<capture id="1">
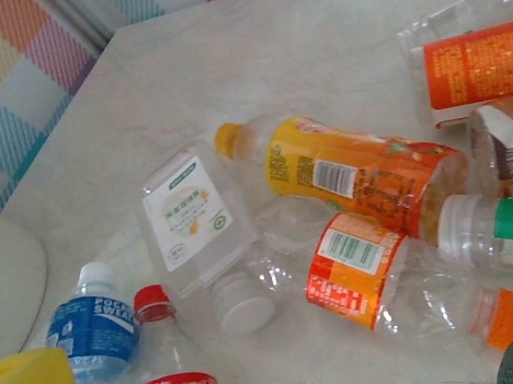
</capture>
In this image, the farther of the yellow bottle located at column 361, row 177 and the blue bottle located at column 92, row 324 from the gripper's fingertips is the blue bottle.
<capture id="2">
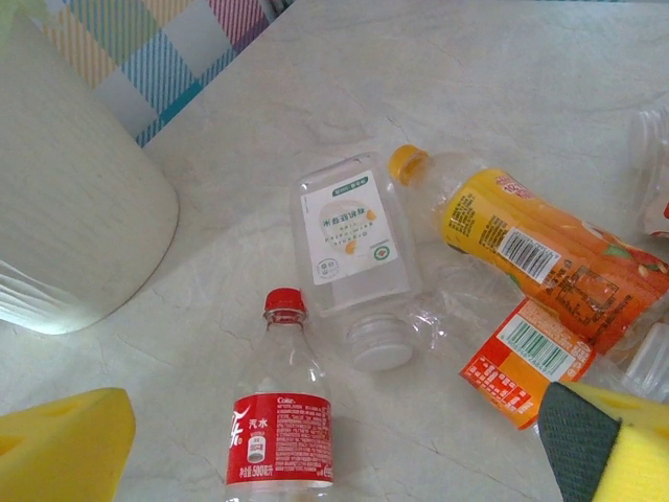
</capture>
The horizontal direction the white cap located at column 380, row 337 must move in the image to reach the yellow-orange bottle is right.
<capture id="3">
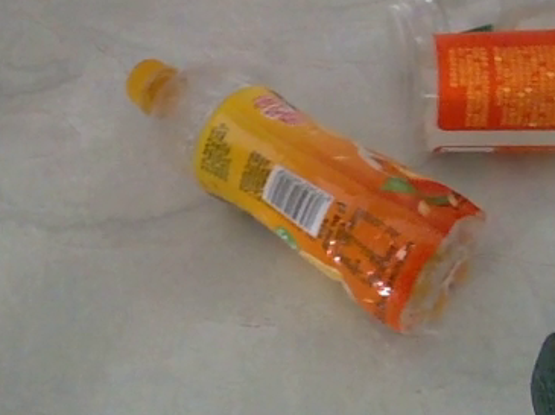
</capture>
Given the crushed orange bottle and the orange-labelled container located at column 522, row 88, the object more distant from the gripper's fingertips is the orange-labelled container.
